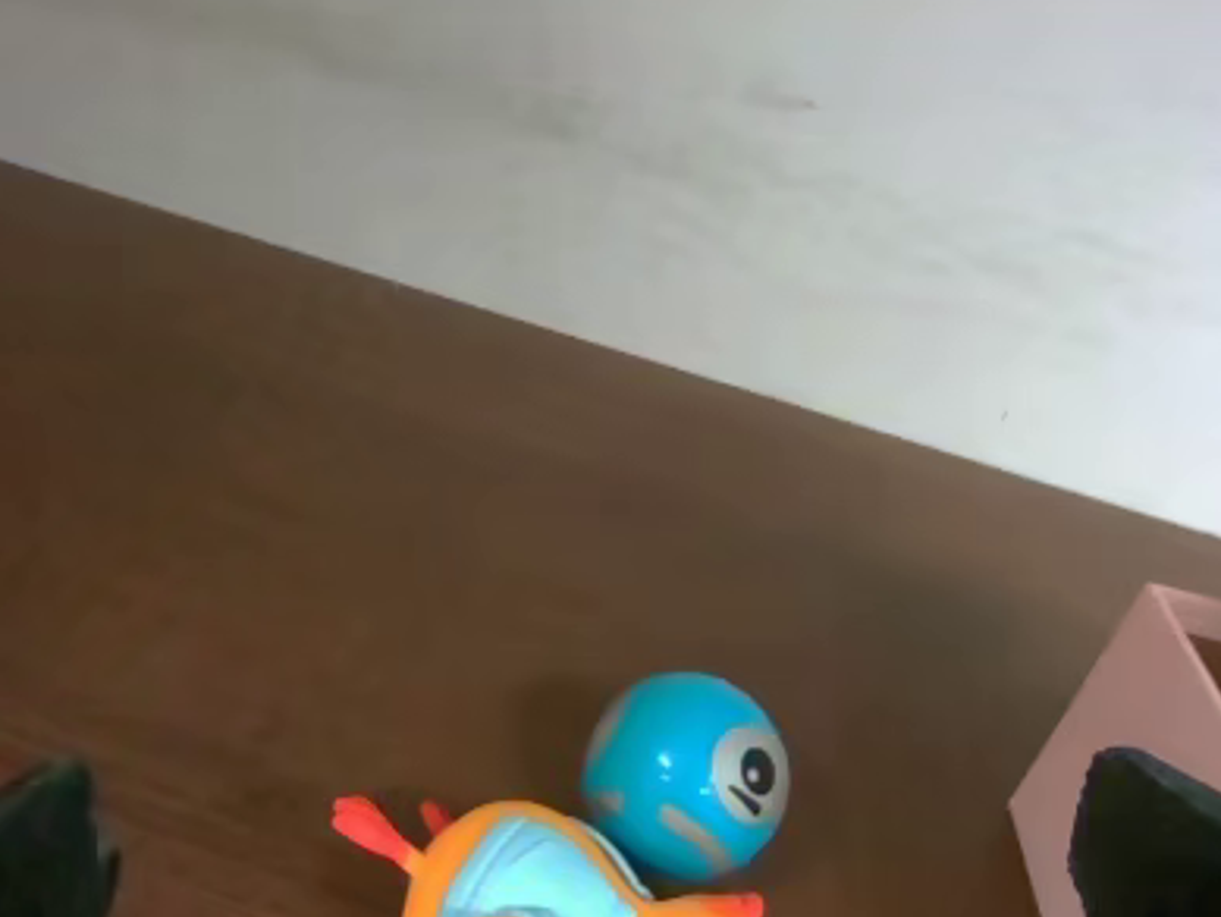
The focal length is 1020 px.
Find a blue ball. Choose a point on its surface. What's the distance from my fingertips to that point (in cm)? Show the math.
Where the fingertips would meet: pixel (594, 809), depth ≈ 9.5 cm
Blue ball: pixel (685, 758), depth ≈ 27.2 cm
Forward = object depth − fingertip depth = 27.2 − 9.5 = 17.7 cm
Right of the fingertips ≈ 2.3 cm
Down from the fingertips ≈ 4.9 cm
Distance = √(forward² + right² + down²) = √(17.7² + 2.3² + 4.9²) = 18.5 cm
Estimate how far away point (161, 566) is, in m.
0.366
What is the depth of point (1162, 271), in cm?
55.2
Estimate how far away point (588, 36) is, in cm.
56.8
